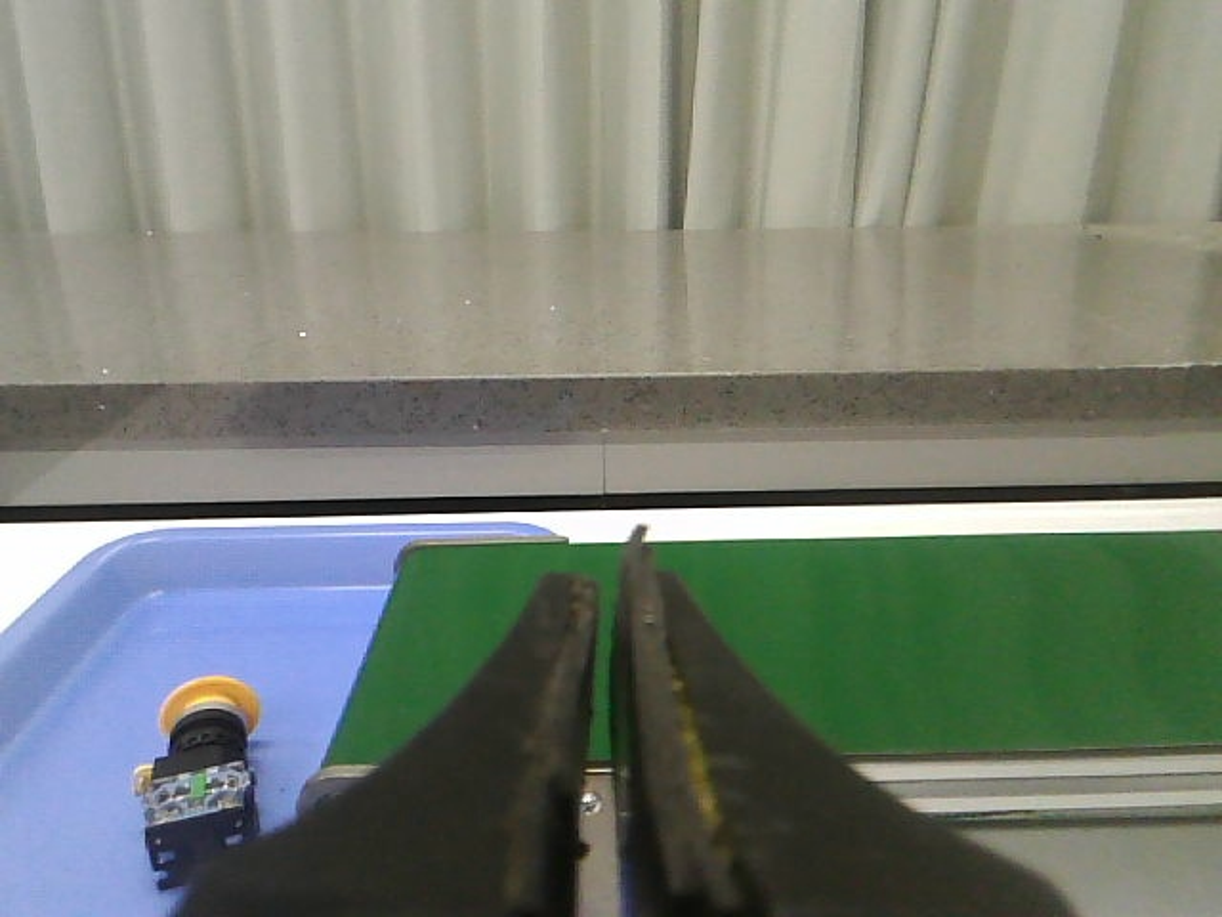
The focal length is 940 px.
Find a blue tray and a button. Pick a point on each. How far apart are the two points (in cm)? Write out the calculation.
Blue tray: at (115, 633), depth ≈ 49.2 cm
Button: at (197, 767), depth ≈ 35.5 cm
Gap in the image plane ≈ 10.4 cm
Depth gap = 49.2 - 35.5 = 13.7 cm
Total distance = sqrt(gap in the image plane^2 + depth gap^2) = sqrt(10.4^2 + 13.7^2) = 17.2 cm
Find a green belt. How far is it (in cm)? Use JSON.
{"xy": [917, 633], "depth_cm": 36.7}
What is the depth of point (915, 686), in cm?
33.7
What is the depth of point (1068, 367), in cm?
59.1
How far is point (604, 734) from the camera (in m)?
0.11
